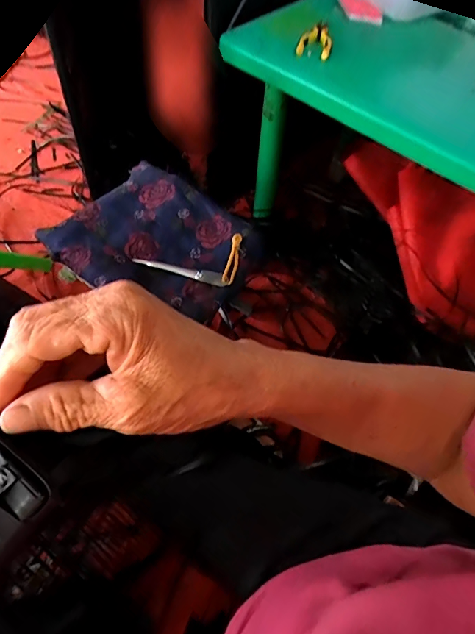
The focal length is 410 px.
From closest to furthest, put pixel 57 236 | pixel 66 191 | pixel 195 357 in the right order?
pixel 195 357
pixel 57 236
pixel 66 191

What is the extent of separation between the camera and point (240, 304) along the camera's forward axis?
1058 mm

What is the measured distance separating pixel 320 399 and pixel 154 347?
0.102 meters

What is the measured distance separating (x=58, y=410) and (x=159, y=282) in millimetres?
581

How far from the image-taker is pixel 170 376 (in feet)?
0.587

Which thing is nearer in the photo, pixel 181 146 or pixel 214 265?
pixel 214 265

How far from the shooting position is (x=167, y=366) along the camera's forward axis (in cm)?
17.8

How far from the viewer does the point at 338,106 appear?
74.2 cm

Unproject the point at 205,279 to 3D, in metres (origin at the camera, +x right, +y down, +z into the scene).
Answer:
(-0.060, -0.071, 0.770)

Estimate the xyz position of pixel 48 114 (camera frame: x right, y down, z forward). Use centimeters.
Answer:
(-66.3, -70.9, 143.5)

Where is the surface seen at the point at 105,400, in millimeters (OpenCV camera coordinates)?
(-57, 36, 176)

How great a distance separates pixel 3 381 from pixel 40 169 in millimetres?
1384

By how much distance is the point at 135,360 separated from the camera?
0.580 ft

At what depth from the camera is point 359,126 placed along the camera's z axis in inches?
29.22

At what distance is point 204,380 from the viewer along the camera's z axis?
183mm

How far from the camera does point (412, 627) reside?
0.236 m

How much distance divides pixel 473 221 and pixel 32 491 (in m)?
1.091

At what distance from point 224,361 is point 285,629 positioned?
0.256 m

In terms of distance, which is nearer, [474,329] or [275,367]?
[275,367]

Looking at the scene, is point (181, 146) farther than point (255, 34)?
Yes

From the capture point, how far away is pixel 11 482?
16.3cm

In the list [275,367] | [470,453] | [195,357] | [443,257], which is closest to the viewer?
[195,357]

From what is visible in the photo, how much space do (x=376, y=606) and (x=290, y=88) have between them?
83.4 centimetres
